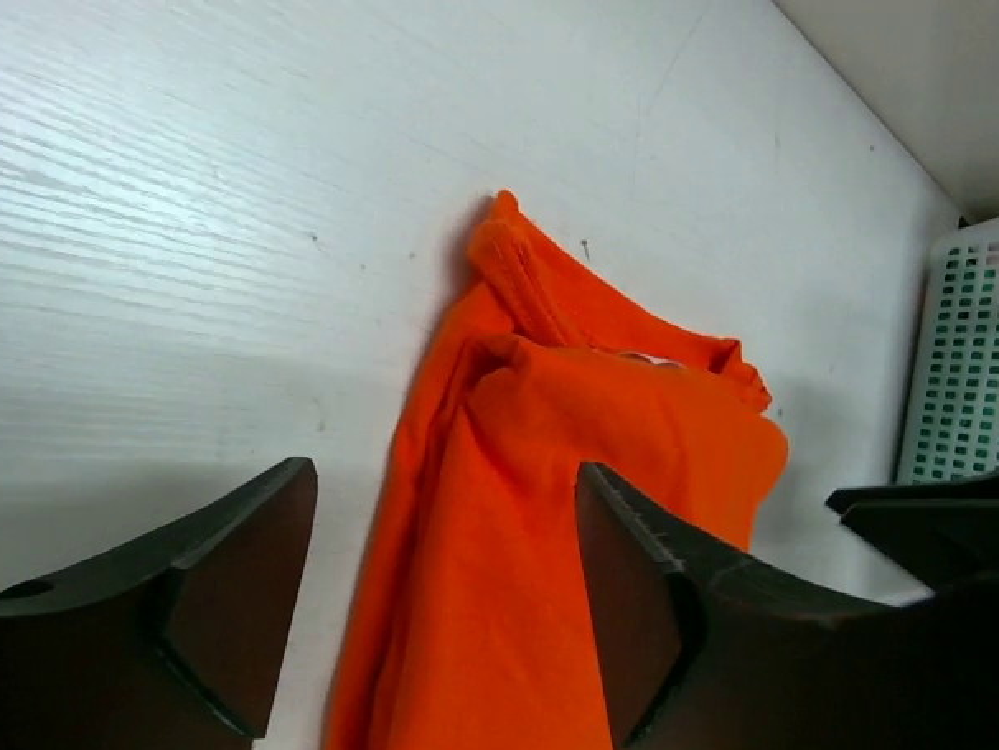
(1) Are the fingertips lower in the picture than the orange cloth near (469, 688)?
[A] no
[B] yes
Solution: [A] no
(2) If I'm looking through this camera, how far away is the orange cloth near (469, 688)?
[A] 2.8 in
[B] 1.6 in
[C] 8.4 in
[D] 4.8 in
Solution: [C] 8.4 in
